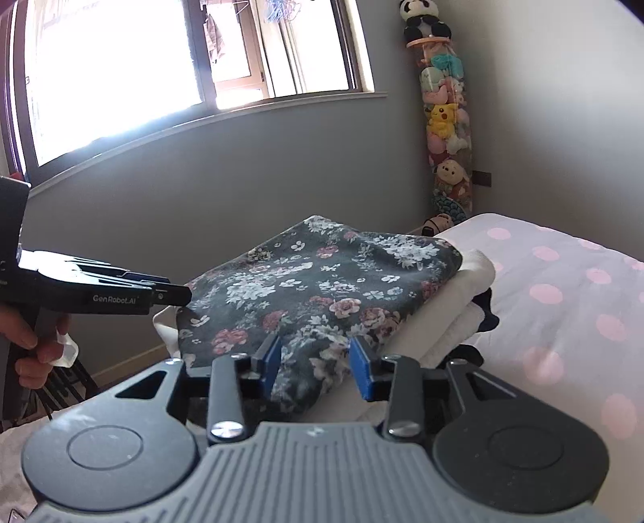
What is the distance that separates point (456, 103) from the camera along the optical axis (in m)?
1.304

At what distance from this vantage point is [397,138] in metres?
1.494

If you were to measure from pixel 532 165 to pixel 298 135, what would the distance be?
121.6 cm

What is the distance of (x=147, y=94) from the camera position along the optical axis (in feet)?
3.184

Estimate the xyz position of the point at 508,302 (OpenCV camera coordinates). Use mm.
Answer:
(354, 59, 474)

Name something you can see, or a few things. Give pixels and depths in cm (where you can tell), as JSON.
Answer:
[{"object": "pink-dotted bedsheet", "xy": [564, 290], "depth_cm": 45.4}, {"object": "window", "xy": [161, 73]}]

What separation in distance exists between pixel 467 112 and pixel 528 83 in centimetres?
41.9

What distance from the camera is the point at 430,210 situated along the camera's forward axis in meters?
1.803

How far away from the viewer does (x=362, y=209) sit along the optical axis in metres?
1.551

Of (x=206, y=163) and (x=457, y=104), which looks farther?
(x=457, y=104)

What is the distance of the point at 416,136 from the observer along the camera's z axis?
1546mm

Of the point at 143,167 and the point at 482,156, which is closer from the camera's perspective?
the point at 143,167

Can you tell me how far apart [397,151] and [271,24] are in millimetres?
1588

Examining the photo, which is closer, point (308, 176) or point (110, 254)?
point (110, 254)

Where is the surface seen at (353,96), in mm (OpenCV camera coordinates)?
(178, -858, 1302)

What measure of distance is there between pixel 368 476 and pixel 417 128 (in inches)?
71.11

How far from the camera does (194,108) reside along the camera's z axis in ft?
3.410

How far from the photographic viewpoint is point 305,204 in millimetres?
1382
